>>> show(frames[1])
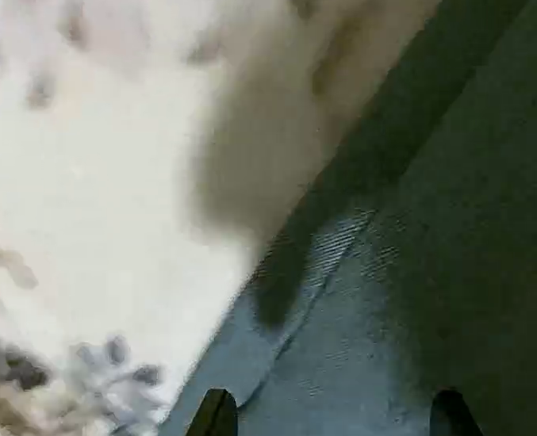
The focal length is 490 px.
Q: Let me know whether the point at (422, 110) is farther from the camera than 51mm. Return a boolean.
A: True
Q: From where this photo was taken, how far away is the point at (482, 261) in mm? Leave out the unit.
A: 123
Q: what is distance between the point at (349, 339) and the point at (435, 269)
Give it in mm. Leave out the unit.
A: 33
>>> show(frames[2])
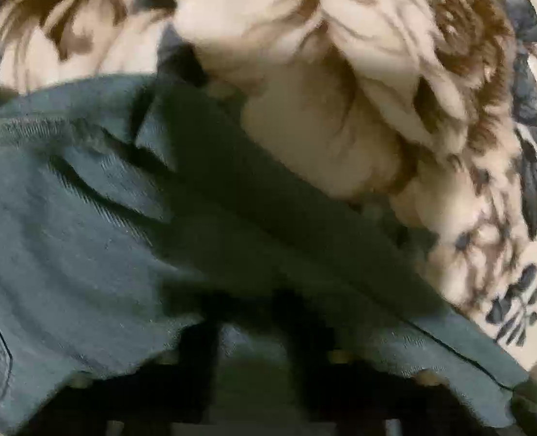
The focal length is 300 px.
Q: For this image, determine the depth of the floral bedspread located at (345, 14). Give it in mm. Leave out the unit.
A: 99
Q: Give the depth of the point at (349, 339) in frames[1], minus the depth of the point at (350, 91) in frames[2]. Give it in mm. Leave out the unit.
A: 33
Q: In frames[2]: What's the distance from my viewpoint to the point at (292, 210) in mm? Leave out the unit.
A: 106
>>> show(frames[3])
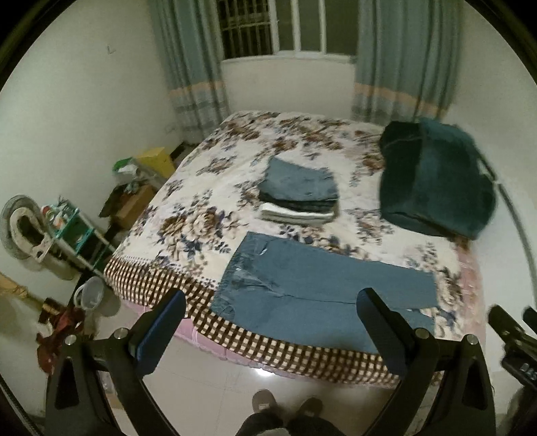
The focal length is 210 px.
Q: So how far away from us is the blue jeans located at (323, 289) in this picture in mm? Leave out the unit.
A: 647
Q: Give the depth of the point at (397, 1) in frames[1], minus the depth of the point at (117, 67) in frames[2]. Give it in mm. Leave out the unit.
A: 21
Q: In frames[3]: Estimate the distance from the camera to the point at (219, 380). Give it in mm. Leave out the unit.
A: 812
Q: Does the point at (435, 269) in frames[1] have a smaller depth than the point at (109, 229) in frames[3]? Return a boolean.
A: True
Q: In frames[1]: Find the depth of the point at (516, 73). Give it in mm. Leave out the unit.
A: 111
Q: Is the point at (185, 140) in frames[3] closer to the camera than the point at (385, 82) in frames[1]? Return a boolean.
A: False
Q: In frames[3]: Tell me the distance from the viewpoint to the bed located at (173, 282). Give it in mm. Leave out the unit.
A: 710
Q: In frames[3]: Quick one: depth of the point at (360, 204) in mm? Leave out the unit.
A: 892
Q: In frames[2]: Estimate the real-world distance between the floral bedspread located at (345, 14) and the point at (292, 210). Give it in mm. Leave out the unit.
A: 86
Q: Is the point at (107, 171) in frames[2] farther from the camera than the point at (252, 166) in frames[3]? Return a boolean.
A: False
